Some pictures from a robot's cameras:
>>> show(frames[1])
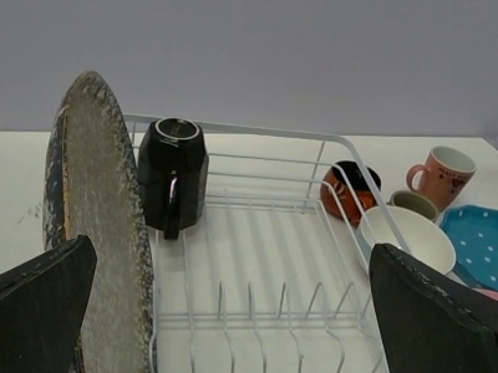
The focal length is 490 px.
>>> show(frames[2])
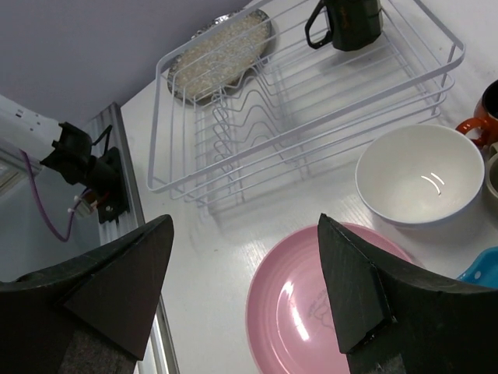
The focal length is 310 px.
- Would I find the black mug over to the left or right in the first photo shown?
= left
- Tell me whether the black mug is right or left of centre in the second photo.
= right
